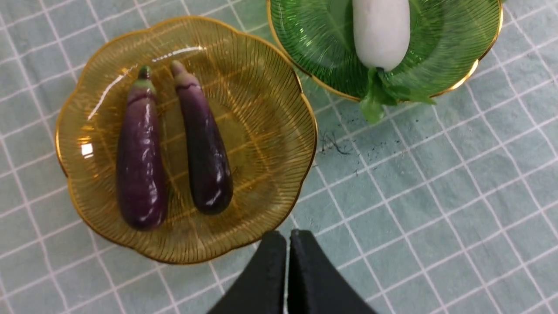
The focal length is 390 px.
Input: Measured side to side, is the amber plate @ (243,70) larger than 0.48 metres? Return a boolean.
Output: false
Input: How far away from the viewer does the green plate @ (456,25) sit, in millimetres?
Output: approx. 441 millimetres
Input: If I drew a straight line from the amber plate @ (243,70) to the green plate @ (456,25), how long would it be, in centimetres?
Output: approx. 24.3 centimetres
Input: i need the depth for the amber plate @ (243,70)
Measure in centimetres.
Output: approx. 42.9 centimetres
